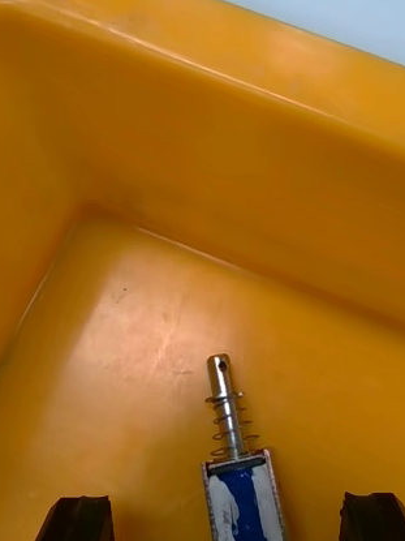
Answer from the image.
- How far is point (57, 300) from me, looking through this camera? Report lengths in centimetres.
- 13.7 centimetres
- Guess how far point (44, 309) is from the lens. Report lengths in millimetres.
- 136 millimetres
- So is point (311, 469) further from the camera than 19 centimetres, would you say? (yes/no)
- No
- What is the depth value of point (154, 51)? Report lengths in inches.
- 3.2 inches
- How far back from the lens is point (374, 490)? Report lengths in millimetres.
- 121 millimetres
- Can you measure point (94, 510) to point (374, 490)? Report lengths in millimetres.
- 67 millimetres
